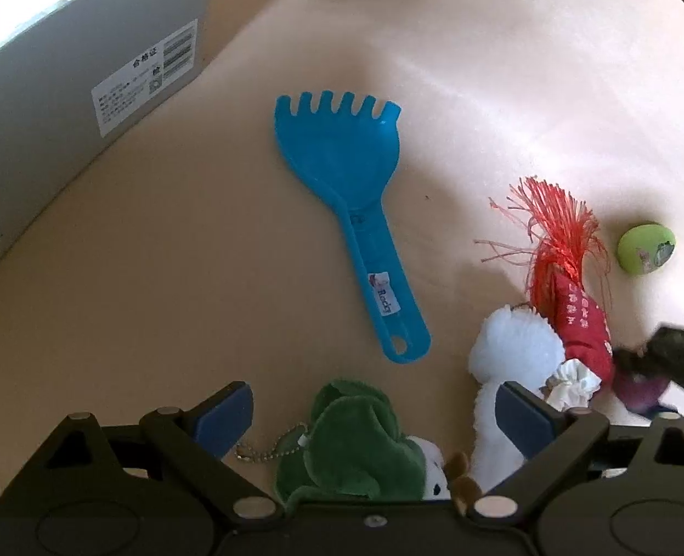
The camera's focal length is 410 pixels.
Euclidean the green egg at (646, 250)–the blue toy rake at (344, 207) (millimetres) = 288
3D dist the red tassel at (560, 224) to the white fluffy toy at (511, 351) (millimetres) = 164
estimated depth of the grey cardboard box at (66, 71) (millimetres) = 132
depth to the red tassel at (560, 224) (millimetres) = 312
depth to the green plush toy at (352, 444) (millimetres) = 163
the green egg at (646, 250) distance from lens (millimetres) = 302
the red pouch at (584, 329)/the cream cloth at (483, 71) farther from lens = cream cloth
